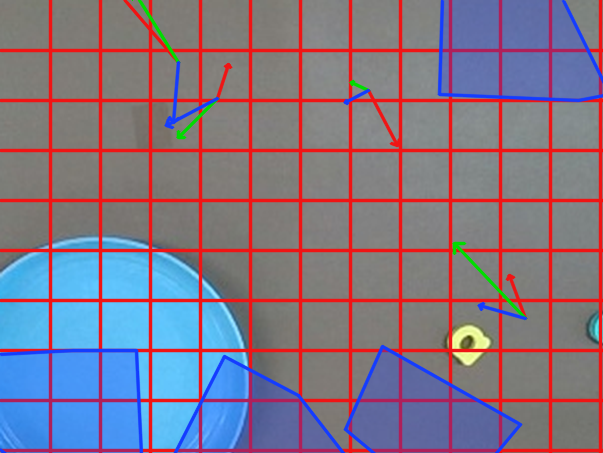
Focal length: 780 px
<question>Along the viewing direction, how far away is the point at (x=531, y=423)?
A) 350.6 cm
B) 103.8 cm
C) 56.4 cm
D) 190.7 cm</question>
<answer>C</answer>
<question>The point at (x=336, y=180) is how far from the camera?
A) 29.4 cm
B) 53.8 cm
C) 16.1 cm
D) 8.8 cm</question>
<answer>B</answer>
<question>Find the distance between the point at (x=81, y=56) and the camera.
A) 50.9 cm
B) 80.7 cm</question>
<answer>A</answer>
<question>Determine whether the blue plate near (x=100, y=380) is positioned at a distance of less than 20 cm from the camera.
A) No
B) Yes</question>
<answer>A</answer>
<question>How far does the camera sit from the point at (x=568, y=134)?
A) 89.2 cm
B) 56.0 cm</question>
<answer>B</answer>
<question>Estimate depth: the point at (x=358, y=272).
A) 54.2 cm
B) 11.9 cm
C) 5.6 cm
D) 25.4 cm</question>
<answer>A</answer>
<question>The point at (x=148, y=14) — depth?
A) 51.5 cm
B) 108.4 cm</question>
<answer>A</answer>
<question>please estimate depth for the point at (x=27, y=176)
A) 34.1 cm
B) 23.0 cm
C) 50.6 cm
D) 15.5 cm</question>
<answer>C</answer>
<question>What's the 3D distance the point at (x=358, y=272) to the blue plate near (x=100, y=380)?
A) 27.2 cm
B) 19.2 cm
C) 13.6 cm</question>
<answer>B</answer>
